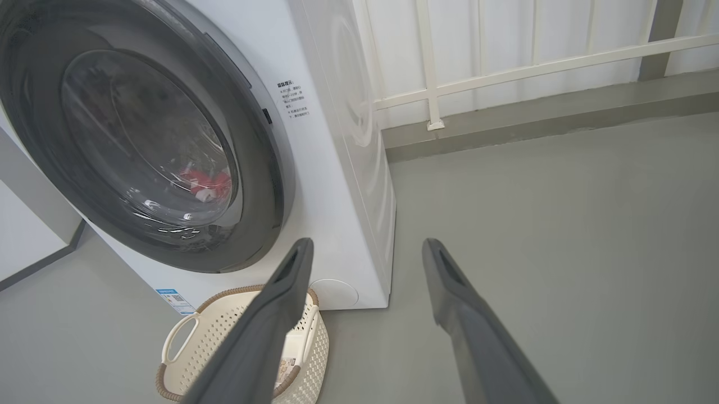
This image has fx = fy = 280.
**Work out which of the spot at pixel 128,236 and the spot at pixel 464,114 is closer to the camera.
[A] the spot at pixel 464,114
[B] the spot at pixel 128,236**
[B]

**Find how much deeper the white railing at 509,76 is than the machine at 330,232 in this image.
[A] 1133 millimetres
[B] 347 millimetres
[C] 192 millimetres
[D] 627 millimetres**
[D]

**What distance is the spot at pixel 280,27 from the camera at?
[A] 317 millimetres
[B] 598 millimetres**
[A]

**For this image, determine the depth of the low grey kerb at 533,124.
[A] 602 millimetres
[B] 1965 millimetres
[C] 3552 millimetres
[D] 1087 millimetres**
[D]

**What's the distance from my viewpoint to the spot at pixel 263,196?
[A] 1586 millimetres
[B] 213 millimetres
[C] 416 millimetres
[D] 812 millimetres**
[C]

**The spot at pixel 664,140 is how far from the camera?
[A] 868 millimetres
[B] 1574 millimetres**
[A]

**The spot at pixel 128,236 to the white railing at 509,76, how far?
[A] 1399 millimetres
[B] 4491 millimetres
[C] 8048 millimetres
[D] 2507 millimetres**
[A]

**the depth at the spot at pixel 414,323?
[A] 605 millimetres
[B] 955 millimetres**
[A]

